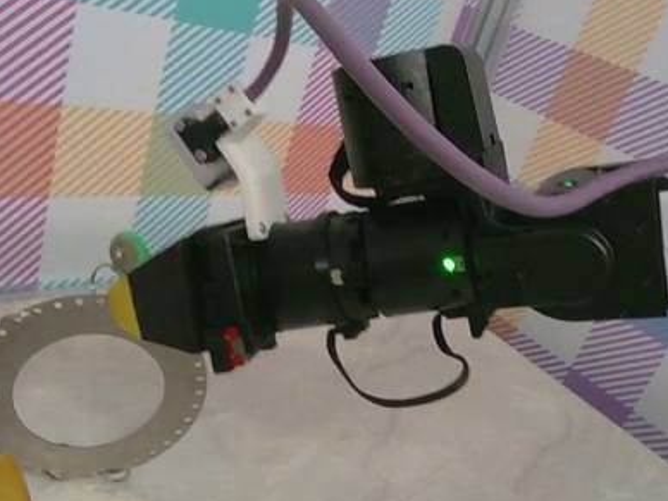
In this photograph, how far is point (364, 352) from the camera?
2.281 ft

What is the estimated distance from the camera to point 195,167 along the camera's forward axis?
34.2 centimetres

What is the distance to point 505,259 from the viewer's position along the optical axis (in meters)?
0.28

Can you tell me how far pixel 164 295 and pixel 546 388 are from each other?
0.53 m

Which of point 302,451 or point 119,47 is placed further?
point 119,47

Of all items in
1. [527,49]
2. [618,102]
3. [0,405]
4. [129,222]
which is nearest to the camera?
[0,405]

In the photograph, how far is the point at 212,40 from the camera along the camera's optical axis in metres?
0.65

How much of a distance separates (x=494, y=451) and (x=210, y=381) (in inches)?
10.30

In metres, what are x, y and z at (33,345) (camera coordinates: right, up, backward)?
(-0.174, -0.055, -0.400)

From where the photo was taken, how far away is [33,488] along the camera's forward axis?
1.421 ft

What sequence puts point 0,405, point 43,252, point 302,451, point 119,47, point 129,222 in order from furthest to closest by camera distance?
1. point 129,222
2. point 43,252
3. point 119,47
4. point 302,451
5. point 0,405

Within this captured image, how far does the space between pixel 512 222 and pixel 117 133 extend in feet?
1.49

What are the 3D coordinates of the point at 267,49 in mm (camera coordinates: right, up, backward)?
(-68, 208, -695)

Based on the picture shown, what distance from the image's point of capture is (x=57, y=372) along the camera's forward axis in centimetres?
53.4

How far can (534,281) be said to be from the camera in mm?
277

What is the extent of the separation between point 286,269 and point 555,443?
0.44 metres

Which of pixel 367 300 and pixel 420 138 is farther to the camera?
pixel 367 300

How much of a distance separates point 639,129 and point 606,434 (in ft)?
1.13

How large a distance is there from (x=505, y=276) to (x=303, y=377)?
14.65 inches

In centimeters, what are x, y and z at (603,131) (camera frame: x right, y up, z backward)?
(32.2, 14.2, -79.1)

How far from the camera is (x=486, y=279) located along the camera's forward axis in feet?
0.95

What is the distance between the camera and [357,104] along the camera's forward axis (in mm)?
302

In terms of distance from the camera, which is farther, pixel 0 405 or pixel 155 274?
pixel 0 405
